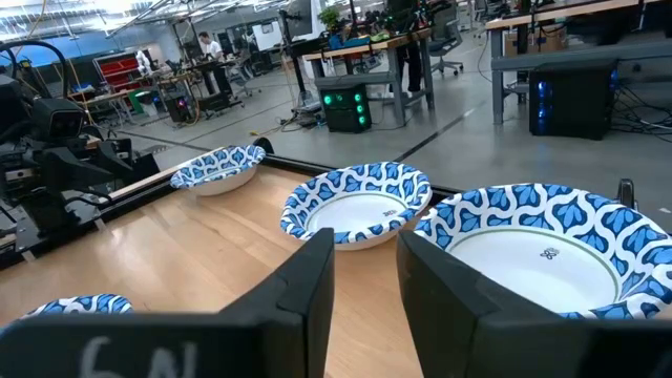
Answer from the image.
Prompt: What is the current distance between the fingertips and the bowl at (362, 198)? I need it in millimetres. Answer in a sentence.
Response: Distance from the claw tips to the bowl at (362, 198) is estimated at 375 millimetres.

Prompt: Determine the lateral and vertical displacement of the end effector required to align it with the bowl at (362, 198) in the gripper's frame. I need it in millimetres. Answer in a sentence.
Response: Aligning the claw with the bowl at (362, 198) in the tool frame takes 28 millimetres to the right and 130 millimetres down.

